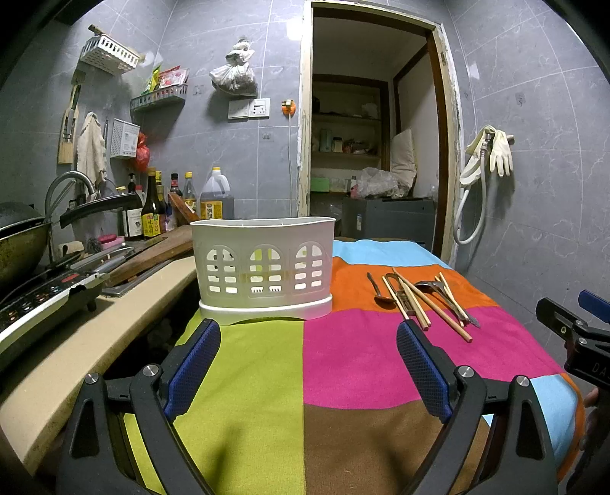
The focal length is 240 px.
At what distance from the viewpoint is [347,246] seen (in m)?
0.591

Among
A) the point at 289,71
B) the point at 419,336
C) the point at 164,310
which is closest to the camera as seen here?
the point at 419,336

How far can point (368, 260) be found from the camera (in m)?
0.522

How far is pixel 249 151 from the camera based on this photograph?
841mm

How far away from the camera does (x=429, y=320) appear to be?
288mm

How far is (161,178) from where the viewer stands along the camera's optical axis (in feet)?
2.778

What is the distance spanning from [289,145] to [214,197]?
351mm

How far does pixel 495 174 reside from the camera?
72.6 centimetres

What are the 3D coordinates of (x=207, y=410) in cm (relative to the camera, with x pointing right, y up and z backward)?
(-7.8, -12.1, -14.3)

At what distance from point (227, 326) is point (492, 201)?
1.102 m

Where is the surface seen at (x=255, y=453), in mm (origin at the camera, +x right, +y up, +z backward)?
(-34, -132, -113)

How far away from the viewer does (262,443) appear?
121 millimetres

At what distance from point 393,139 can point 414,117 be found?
0.319 meters

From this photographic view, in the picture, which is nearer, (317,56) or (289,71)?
(289,71)

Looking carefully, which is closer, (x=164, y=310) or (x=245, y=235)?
(x=245, y=235)

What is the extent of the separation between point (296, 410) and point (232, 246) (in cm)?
18.4

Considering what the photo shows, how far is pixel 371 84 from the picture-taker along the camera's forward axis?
1782 millimetres
